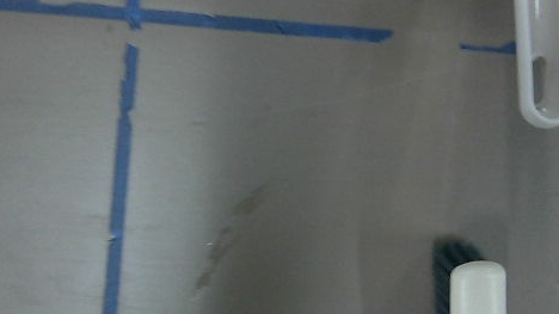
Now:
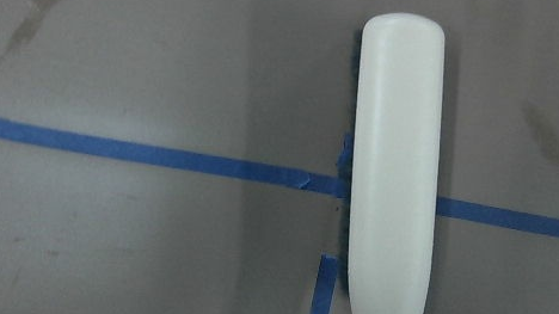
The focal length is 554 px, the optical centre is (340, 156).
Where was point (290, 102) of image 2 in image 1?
[392, 300]
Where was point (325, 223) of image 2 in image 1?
out of view
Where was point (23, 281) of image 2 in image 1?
out of view
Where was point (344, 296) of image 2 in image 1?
out of view
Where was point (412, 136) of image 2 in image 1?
out of view
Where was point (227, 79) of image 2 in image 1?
[346, 291]
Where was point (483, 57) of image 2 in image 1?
[522, 247]
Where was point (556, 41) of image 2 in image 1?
out of view
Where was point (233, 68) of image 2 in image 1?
[349, 283]
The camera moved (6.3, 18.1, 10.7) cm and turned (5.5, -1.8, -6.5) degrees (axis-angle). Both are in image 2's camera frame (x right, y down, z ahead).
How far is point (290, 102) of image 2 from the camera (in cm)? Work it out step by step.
In image 1: (392, 300)
Lens distortion: small
Corrected for the turn = (392, 300) rotated by (-5.5, 1.8, 6.5) degrees = (391, 365)
Shift in y = 365 - 102 = 263 px
Pixels from centre = 365 - 156 = 209 px
Depth = (focal length * move down - pixels from centre * move ahead) / shift = (554 * 18.1 - 209 * 10.7) / 263 = (10027.4 - 2236.3) / 263 = 7791.1 / 263 = 29.6 cm
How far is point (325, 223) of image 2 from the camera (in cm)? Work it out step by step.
In image 1: out of view, so can't triangulate
Depth: about 29.4 cm
